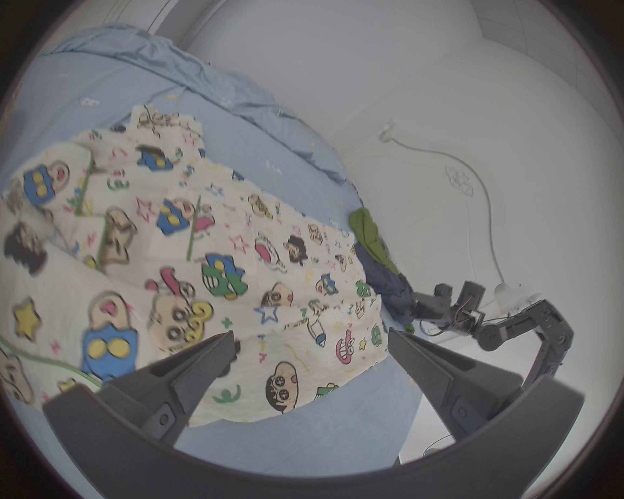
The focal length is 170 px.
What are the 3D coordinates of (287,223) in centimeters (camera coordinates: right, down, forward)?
(-4.4, -4.7, 30.3)

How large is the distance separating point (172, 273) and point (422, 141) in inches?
51.98

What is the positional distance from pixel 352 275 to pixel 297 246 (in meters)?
0.157

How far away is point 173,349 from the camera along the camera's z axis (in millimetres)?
90

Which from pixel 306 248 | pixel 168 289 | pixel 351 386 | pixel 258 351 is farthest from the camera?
pixel 306 248

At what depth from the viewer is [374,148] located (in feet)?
3.569

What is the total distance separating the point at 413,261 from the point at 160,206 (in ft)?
3.151

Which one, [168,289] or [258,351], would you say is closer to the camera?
[168,289]

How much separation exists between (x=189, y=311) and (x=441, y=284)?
43.9 cm

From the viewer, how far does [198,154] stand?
19.7 centimetres

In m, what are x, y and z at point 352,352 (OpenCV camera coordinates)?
(0.063, 0.163, 0.237)

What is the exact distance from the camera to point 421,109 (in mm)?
881

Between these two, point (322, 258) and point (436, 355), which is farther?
point (322, 258)

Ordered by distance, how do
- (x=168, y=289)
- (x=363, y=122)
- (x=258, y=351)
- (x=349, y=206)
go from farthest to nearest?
1. (x=363, y=122)
2. (x=349, y=206)
3. (x=258, y=351)
4. (x=168, y=289)

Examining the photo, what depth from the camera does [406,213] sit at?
866mm

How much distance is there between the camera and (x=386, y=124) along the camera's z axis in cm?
104.8

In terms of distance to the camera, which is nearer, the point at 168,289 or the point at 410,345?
the point at 410,345

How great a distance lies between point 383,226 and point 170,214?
99.7 centimetres

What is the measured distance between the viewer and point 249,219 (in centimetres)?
22.9

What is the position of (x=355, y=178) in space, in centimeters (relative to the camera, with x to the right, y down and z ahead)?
(31.6, -51.5, 115.9)

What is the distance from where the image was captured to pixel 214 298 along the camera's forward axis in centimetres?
13.2

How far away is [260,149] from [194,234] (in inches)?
12.90

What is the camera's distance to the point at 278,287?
200 mm
